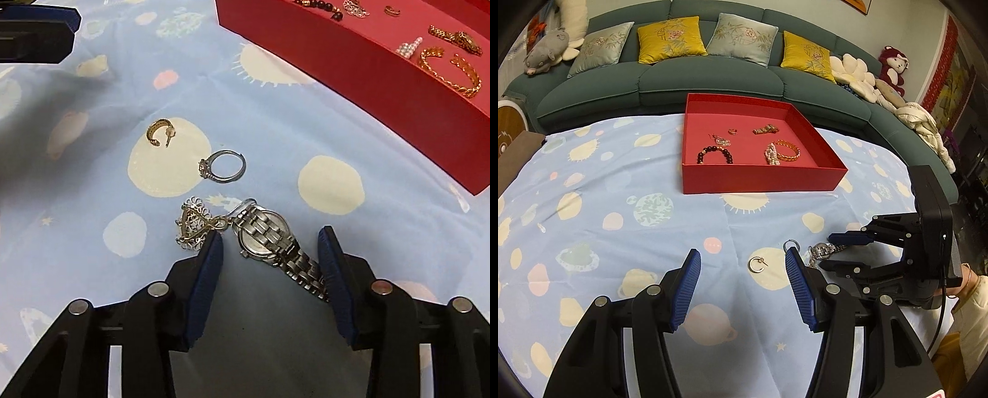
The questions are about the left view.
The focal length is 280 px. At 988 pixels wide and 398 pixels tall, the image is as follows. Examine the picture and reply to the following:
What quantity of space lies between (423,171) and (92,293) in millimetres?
188

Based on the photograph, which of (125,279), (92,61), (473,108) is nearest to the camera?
(473,108)

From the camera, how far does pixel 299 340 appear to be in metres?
0.107

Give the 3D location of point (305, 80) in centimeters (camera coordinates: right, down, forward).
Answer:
(3.9, -7.7, 16.8)

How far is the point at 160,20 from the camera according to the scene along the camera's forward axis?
23.2cm

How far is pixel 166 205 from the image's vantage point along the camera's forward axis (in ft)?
0.463

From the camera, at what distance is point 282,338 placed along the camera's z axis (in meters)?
0.109

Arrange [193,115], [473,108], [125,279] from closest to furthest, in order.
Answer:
1. [473,108]
2. [125,279]
3. [193,115]

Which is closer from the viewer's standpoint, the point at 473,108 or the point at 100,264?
the point at 473,108

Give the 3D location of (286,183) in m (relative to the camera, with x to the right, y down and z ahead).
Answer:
(0.021, -0.008, 0.140)

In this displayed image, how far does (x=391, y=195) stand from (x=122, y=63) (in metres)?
0.227

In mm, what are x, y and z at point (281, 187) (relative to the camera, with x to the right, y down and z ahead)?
(18, -6, 139)

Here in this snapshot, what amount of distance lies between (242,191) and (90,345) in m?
0.101

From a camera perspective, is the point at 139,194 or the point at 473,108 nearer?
the point at 473,108

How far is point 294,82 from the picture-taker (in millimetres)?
168

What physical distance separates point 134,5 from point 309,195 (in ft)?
1.008

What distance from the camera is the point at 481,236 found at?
0.367ft

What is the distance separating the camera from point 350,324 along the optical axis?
0.072 m

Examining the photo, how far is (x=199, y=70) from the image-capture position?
18.5 cm

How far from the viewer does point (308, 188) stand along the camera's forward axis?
138 mm

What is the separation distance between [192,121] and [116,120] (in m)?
0.057

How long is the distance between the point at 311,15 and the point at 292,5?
0.015 meters

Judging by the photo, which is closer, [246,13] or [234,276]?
[234,276]
